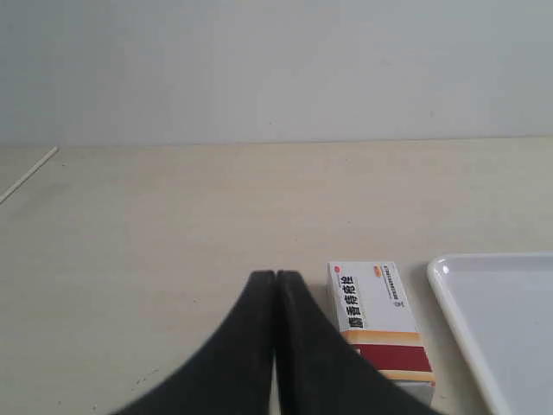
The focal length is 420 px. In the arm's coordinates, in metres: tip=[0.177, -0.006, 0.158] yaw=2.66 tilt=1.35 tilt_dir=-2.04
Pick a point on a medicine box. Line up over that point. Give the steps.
Medicine box: pixel (378, 318)
Going straight down, the gripper lands: below the picture
Gap right in the picture ≈ 0.067 m
Gap up in the picture ≈ 0.130 m
Picture right, in the arm's axes = (cos(yaw), sin(yaw)) = (cos(2.66), sin(2.66)) = (-0.886, 0.463)
Picture up, in the arm's axes = (-sin(yaw), cos(yaw)) = (-0.463, -0.886)
Move = gap right × picture right + gap up × picture up = 0.067 × (-0.886, 0.463) + 0.130 × (-0.463, -0.886) = (-0.120, -0.084) m
Target = tip + move = (0.177, -0.006) + (-0.120, -0.084) = (0.057, -0.090) m
Distance to move = √((-0.120)² + (-0.084)²) = 0.146 m
Lined up before the move (within 0.02 m)? 0.146 ≥ 0.02, so no
